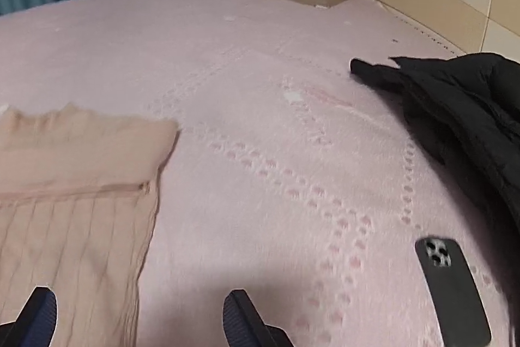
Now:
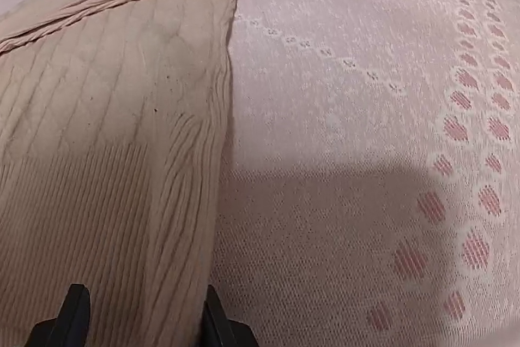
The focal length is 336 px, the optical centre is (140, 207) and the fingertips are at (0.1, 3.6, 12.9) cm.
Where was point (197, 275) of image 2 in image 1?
out of view
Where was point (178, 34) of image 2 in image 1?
[106, 269]
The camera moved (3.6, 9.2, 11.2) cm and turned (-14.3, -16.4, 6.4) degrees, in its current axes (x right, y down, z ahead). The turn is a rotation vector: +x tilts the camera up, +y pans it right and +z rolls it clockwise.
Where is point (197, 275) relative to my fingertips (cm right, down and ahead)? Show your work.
Same point in image 1: out of view, so can't triangulate
Depth by eye ≈ 12.0 cm
Right of the camera = (x − centre x) × depth / focal length = (197 − 140) × 12.0 / 336 = 2.0 cm
Down from the camera = (y − centre y) × depth / focal length = (275 − 207) × 12.0 / 336 = 2.4 cm
From the fingertips = (right, down, depth) − fingertips = (2.0, 2.4, 12.0) − (0.1, 3.6, 12.9) = (1.9, -1.2, -0.9) cm
If I closed now, would that point be between the fingertips? maybe
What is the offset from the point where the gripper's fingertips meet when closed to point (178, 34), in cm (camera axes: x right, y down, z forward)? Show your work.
Same point in image 1: (106, 269)
Lens distortion: too large to triangulate
Depth by eye ≈ 21.5 cm
Right of the camera ≈ 2.7 cm
Down from the camera ≈ -12.3 cm
From the fingertips = (right, down, depth) − fingertips = (2.7, -12.3, 21.5) − (0.1, 3.6, 12.9) = (2.6, -15.9, 8.6) cm
If I closed now, would that point be between the fingertips? no
